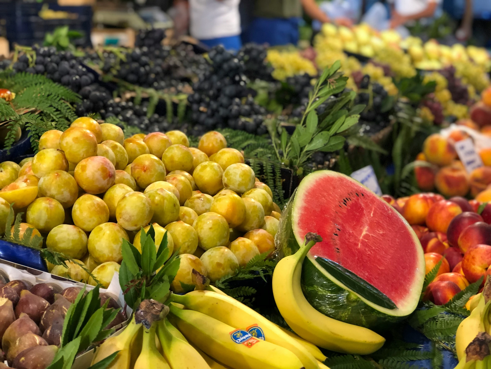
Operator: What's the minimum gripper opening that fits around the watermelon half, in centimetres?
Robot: 19.0 centimeters
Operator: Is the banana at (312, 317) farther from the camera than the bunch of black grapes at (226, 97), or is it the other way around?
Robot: the bunch of black grapes
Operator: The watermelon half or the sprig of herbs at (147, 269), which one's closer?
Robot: the sprig of herbs
